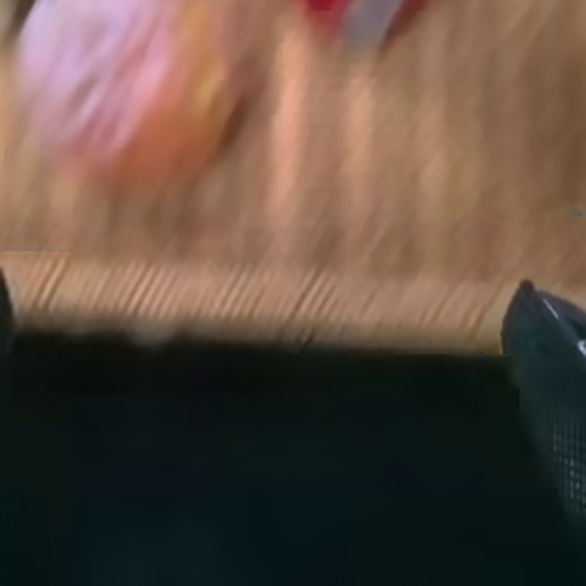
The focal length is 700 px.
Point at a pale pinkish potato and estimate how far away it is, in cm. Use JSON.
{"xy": [127, 59], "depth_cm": 21.5}
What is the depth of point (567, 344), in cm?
10.7
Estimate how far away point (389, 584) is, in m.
0.252
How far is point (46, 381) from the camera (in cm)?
26.7
